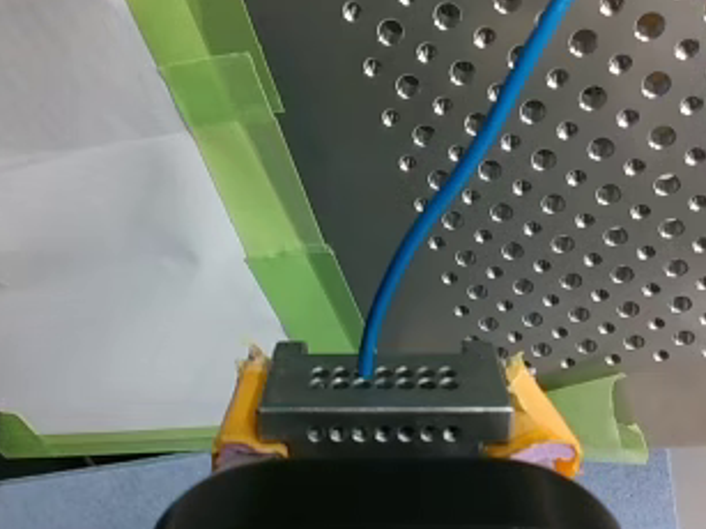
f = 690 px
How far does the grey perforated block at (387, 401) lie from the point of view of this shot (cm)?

Roughly 11.0 cm.

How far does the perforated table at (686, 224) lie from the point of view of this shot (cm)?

Roughly 26.3 cm.

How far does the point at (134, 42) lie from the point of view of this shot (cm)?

Roughly 26.9 cm.

